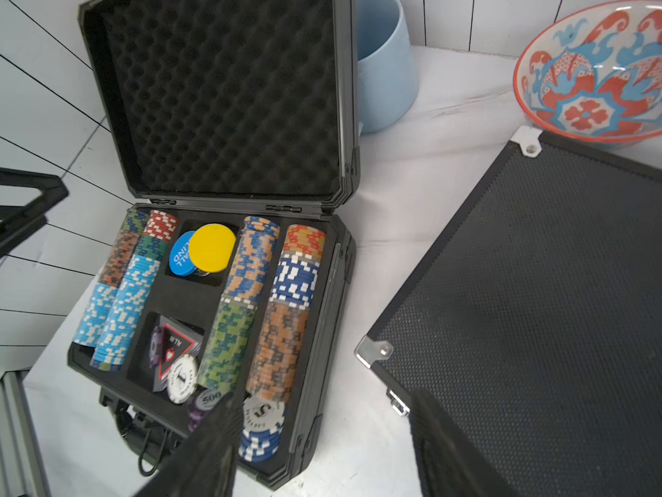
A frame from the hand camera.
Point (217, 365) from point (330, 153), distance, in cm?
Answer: 20.0
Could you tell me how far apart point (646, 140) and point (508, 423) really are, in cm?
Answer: 24.8
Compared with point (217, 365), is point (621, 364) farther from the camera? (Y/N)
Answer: N
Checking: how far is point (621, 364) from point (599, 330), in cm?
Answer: 1.7
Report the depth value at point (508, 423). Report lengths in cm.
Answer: 16.3
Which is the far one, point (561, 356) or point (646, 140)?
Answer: point (646, 140)
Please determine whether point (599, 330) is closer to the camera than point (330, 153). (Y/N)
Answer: Y
